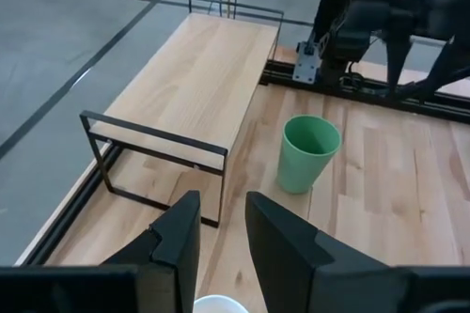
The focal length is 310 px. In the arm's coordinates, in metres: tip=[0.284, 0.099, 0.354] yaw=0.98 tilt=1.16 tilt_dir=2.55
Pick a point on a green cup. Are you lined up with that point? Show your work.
Green cup: at (306, 154)
Going straight down, the gripper lands: below the image
Offset right in the image ≈ 0.149 m
Offset up in the image ≈ 0.249 m
Image right, in the arm's axes = (cos(yaw), sin(yaw)) = (cos(0.98), sin(0.98)) = (0.557, 0.830)
Image up, in the arm's axes = (-sin(yaw), cos(yaw)) = (-0.830, 0.557)
Move = offset right × image right + offset up × image up = 0.149 × (0.557, 0.830) + 0.249 × (-0.830, 0.557) = (-0.124, 0.262) m
Target = tip + move = (0.284, 0.099) + (-0.124, 0.262) = (0.160, 0.361) m
Distance to move = √((-0.124)² + 0.262²) = 0.290 m
Lined up (within 0.02 m)? 0.290 ≥ 0.02, so no
